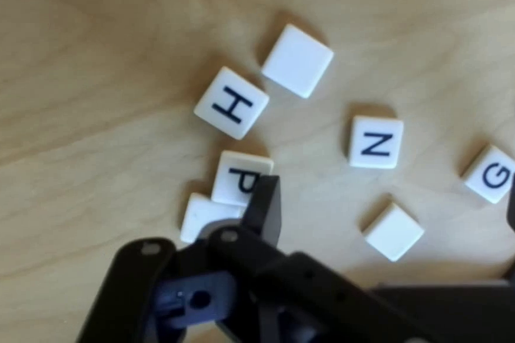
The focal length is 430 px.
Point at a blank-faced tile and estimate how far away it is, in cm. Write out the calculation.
Location: (394, 232)
Opposite edges: (376, 250), (409, 215)
Apparent size = sqrt((409 - 376)**2 + (250 - 215)**2) = 48 px
Physical size ~ 1.9 cm
Distance from the camera = focal length * physical size / apparent size = 430 * 1.9 / 48 = 17.0 cm
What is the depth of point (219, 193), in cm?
15.5
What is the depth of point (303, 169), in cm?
16.1
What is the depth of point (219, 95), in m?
0.143
